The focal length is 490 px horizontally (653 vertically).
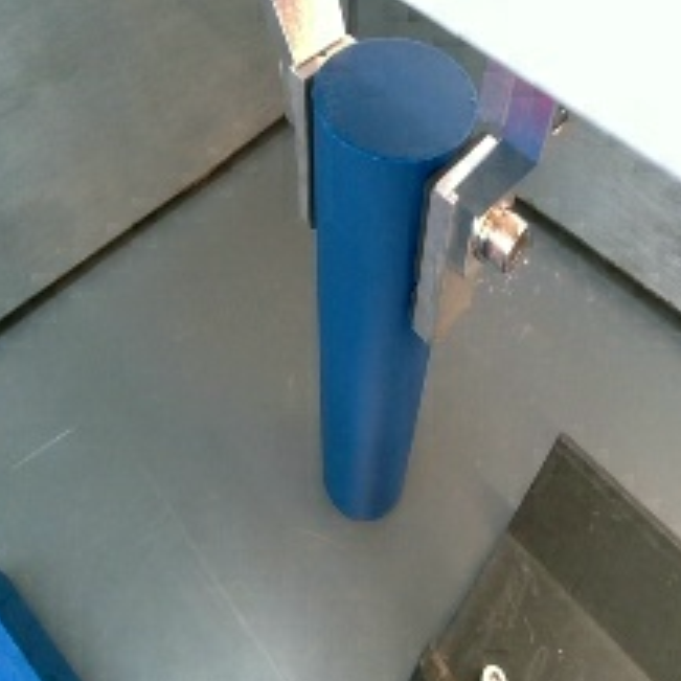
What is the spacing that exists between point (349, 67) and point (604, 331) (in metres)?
0.213

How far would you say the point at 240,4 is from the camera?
340 mm

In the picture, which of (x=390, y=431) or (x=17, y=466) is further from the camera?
(x=17, y=466)

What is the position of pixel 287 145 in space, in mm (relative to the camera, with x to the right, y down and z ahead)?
(-38, -105, 357)

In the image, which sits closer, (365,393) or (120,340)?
(365,393)

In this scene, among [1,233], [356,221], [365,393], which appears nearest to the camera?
[356,221]

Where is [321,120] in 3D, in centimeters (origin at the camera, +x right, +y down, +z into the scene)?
(-0.5, -4.1, 12.2)

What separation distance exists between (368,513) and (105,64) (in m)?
0.250

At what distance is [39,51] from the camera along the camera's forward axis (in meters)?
0.278

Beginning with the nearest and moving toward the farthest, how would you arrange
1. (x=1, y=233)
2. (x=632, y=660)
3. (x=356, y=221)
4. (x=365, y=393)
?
(x=356, y=221) → (x=365, y=393) → (x=632, y=660) → (x=1, y=233)

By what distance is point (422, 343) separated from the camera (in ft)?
0.533

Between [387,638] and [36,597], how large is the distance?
151 millimetres

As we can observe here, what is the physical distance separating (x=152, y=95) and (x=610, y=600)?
0.321 metres

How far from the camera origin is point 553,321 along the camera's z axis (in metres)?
0.281

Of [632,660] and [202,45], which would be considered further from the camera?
[202,45]

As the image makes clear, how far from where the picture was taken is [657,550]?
0.185 m

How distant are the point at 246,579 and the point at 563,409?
170mm

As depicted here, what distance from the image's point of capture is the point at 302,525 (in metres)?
0.225

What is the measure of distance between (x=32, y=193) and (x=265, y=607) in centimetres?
21.6

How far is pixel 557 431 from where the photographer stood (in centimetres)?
24.7

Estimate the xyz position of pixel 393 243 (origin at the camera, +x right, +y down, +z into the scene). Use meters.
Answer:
(0.014, -0.019, 0.130)

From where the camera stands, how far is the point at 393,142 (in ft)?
0.383

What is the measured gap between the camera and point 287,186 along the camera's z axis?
336mm
